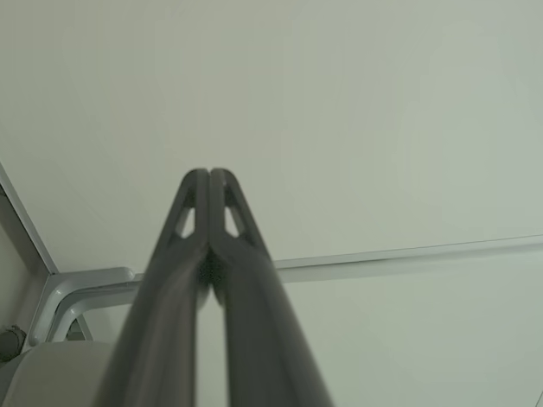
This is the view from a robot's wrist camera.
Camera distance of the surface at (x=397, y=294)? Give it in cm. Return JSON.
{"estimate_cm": 102.0}
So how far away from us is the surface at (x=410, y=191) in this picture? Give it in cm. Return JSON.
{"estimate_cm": 82.4}
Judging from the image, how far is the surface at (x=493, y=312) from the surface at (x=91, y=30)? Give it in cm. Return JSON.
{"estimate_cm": 105.6}
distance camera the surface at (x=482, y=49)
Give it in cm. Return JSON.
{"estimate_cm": 65.0}
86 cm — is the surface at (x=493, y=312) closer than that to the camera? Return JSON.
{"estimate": false}
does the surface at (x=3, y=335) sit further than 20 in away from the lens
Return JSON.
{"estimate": true}
